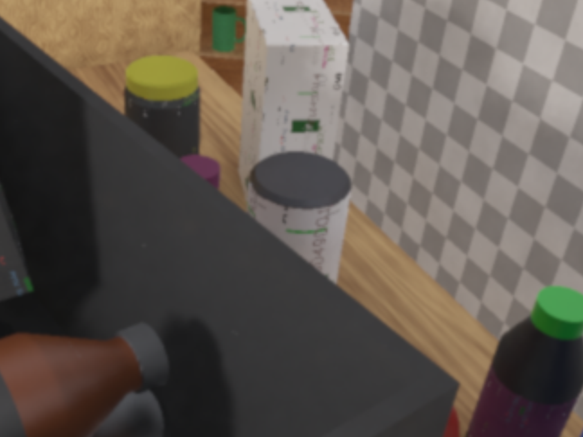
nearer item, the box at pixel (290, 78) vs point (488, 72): the box at pixel (290, 78)
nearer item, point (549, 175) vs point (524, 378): point (524, 378)
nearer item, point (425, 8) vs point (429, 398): point (429, 398)
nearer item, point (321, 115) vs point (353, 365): point (353, 365)
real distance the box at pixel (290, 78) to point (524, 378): 0.292 metres
